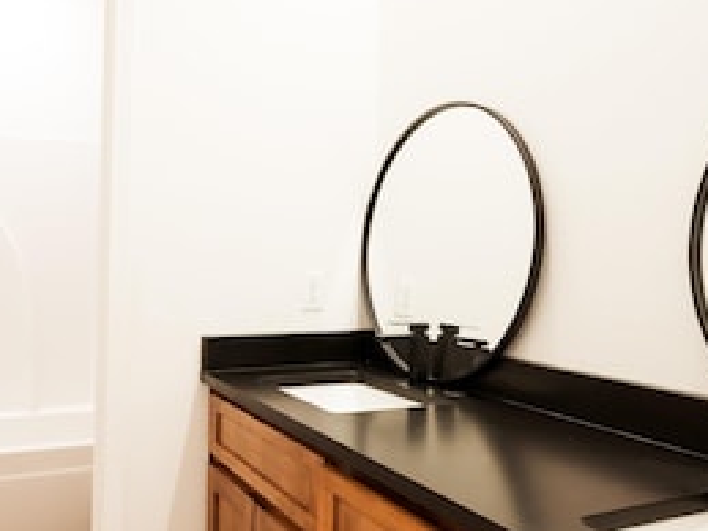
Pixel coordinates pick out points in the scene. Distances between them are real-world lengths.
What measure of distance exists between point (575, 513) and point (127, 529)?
51.4 inches

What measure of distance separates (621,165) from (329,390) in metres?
0.91

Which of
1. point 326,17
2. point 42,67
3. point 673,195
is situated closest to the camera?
point 673,195

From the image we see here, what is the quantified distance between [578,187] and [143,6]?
4.02 ft

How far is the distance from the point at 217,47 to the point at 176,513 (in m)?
1.35

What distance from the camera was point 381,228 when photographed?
2.13 meters

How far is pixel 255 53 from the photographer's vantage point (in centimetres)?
196

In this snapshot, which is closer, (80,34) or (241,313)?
(241,313)

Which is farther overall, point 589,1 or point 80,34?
point 80,34

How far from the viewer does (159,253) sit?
5.94 ft

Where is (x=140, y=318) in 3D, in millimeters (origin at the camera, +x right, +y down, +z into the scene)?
(-608, 147, 1788)

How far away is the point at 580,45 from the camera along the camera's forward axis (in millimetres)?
1602

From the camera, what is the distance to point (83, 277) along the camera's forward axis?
10.4 ft

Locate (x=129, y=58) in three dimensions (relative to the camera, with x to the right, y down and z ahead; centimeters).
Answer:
(-62, -56, 174)

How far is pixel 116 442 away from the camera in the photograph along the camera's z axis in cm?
175

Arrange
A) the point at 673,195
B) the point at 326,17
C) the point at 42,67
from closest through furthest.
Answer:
the point at 673,195, the point at 326,17, the point at 42,67

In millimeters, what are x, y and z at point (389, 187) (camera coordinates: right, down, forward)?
(87, -244, 2107)

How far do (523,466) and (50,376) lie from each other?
258 centimetres

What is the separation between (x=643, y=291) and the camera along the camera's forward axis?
1463 millimetres

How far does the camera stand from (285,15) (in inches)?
79.4

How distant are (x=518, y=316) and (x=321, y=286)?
0.65 metres

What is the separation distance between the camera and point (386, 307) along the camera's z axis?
2.12m

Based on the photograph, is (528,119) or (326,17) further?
(326,17)
